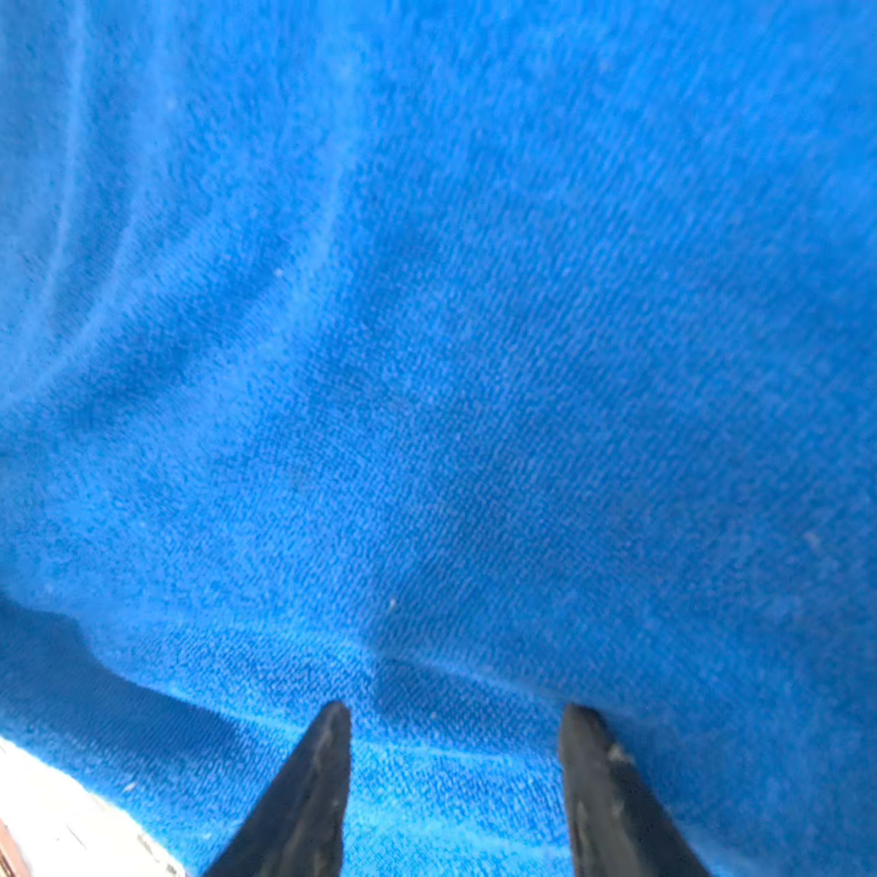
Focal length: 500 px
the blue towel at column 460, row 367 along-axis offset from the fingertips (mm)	19
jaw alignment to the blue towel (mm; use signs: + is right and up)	[+3, +60]
